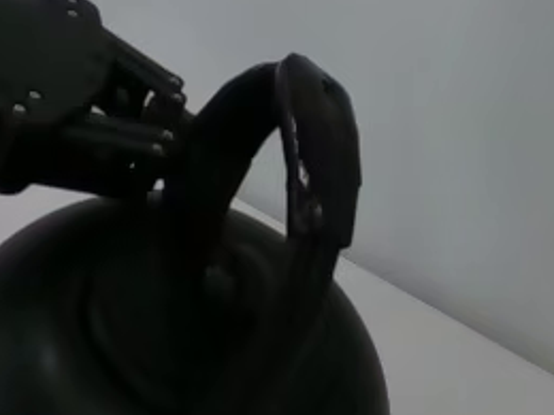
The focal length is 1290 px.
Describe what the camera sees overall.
A dark gripper comes in from the left, in front of a large, dark, rounded object. Behind them are a pale surface and a plain grey wall. The picture is dim and a little blurry.
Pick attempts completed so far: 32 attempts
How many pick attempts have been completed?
So far, 32 attempts have been completed.
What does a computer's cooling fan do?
It moves air over or away from hot parts so they don't overheat.
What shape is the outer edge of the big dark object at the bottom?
Its outer edge is rounded, like part of a circle.
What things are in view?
A dark gripper, a large dark rounded object, a pale surface and a plain grey wall are in view.
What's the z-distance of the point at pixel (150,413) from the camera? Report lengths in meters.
0.31
